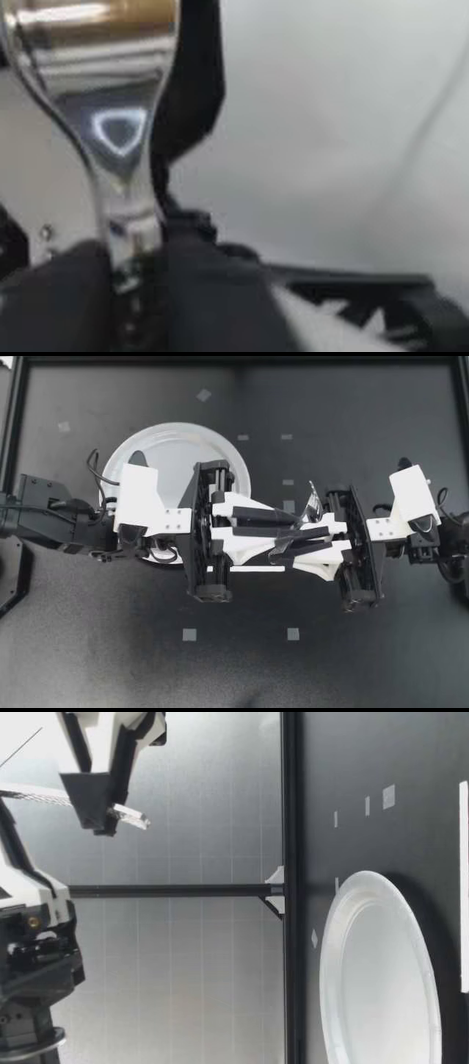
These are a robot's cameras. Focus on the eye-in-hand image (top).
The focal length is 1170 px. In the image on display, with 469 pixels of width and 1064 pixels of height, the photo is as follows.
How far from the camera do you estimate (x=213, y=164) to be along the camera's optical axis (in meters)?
0.780

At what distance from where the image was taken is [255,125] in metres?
0.771

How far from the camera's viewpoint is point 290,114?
2.524ft

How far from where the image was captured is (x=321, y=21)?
74.6cm

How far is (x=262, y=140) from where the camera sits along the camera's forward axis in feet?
2.543

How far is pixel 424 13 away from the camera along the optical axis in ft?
2.452

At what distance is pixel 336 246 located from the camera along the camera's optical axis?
0.805 m

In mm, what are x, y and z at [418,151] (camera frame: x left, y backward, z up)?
(-120, -780, 16)

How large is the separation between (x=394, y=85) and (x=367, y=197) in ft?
0.259

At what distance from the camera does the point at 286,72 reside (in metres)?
0.758

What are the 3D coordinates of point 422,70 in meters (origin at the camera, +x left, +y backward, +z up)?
(-0.119, -0.761, 0.067)

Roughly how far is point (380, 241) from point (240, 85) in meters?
0.146

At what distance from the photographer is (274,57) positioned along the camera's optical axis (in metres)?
0.753

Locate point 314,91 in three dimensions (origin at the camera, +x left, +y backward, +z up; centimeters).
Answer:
(-5.1, -76.4, 5.5)
